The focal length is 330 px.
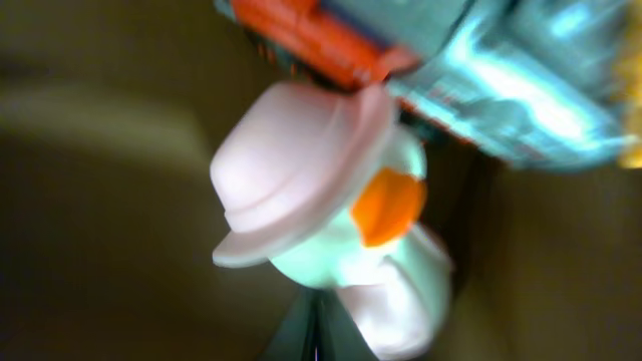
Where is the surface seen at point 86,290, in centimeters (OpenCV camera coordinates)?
(-9.6, 4.6, 13.4)

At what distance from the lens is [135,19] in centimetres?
10.6

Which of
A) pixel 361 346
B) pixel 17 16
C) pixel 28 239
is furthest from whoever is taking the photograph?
pixel 28 239

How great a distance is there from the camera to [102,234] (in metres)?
0.13

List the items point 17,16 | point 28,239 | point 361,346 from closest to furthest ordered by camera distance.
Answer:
1. point 361,346
2. point 17,16
3. point 28,239

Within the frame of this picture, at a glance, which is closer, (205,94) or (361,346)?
(361,346)

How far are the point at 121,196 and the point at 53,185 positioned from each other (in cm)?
2.4

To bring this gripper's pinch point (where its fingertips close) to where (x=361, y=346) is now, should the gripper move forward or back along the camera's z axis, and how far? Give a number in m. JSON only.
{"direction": "back", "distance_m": 0.036}

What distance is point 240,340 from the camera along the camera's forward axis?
0.492 ft

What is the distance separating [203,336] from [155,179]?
75 mm

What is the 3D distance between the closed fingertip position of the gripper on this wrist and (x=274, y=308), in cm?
6.1

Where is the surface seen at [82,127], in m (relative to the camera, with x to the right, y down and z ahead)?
(-0.084, -0.018, 0.115)

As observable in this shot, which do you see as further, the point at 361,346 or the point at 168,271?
the point at 168,271

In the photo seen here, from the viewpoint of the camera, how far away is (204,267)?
0.14m

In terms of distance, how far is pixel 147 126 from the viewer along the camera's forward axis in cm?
11.8

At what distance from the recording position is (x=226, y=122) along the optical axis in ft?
0.40

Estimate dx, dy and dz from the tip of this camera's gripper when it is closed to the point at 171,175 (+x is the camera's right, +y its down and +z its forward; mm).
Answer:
(-56, -36, 30)

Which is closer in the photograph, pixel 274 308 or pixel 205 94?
pixel 205 94

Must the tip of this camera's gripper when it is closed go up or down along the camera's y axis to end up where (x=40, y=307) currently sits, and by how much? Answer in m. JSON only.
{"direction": "down", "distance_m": 0.018}

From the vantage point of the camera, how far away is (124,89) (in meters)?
0.11

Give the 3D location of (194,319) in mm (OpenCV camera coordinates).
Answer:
(-55, 63, 144)

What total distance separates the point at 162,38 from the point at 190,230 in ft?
0.24

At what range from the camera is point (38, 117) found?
0.11m

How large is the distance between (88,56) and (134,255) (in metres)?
0.08

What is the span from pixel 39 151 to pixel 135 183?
0.110 feet

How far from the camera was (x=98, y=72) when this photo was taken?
110 mm

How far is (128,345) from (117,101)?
10.7 cm
